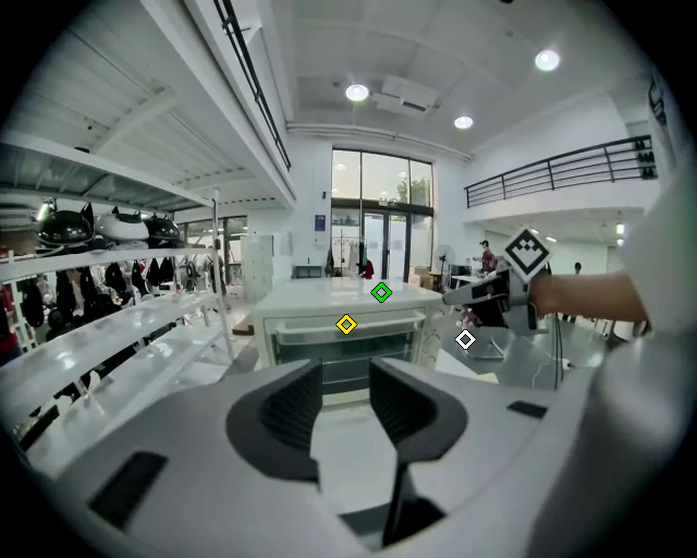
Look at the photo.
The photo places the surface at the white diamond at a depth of 6.2 ft.
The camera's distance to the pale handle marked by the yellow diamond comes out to 1.0 ft.
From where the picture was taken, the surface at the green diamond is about 1.3 ft away.
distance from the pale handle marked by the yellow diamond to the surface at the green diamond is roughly 0.4 ft
